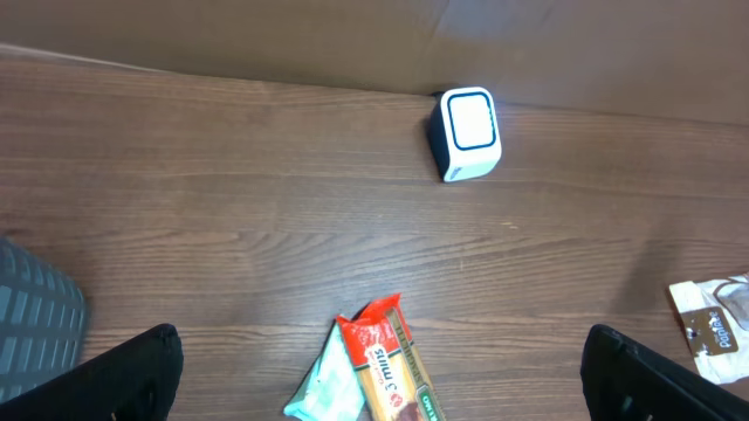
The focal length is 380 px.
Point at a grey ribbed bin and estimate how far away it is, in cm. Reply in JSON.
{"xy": [42, 303], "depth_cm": 34.3}
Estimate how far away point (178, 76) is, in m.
0.584
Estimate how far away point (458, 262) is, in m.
0.570
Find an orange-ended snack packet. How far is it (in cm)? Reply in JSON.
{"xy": [383, 354], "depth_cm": 47.5}
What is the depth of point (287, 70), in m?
0.603
